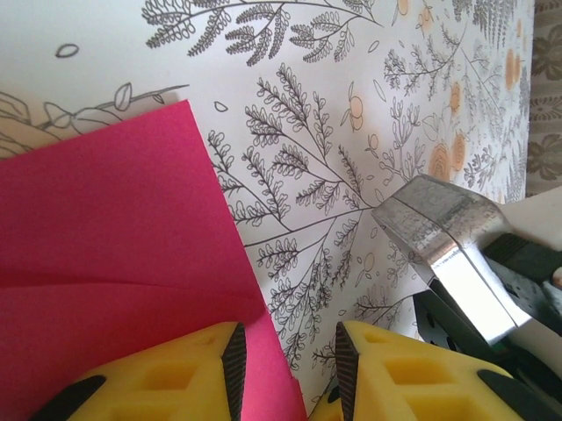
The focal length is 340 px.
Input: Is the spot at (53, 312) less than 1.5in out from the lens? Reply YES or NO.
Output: NO
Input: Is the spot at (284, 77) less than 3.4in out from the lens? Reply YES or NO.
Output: NO
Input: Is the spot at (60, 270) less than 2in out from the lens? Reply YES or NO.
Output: NO
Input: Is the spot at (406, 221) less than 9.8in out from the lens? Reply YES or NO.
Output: YES
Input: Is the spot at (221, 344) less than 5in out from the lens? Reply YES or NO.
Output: YES
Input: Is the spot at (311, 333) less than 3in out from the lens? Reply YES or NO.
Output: NO
